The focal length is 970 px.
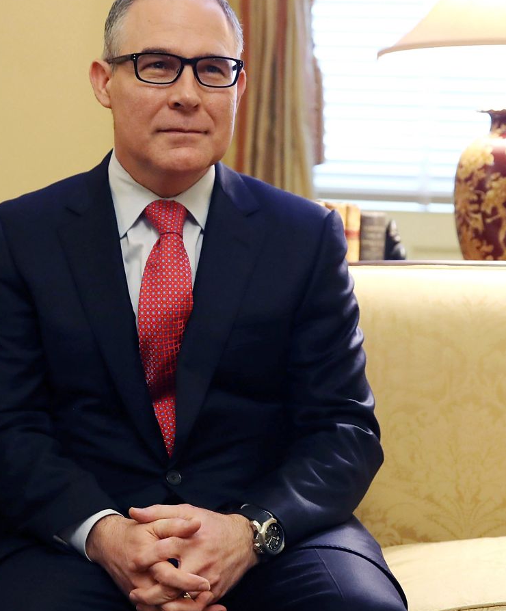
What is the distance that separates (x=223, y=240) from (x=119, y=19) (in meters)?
0.41

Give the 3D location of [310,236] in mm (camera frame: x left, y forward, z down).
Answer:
(-98, 1638, -118)

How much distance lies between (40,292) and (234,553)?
51 centimetres

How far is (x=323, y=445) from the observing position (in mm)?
1542

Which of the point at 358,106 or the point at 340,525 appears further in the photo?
the point at 358,106

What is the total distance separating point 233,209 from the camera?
1646 millimetres

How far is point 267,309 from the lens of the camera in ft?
5.17

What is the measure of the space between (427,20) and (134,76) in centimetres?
94

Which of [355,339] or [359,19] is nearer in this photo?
[355,339]

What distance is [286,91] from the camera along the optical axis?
319 cm

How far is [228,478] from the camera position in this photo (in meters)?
1.56

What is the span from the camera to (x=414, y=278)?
1975 millimetres

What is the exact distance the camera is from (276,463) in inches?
64.2

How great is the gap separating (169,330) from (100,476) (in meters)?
0.26

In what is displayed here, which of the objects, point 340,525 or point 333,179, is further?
point 333,179

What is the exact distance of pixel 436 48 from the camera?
2.20 metres

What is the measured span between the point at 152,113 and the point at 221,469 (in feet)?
1.94

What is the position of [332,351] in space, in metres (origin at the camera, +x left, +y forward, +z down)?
(-0.13, 1.59, 0.08)

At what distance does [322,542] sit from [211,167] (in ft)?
2.18

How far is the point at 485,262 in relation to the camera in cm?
205

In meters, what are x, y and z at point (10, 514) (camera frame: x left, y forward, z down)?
(0.36, 1.45, 0.31)
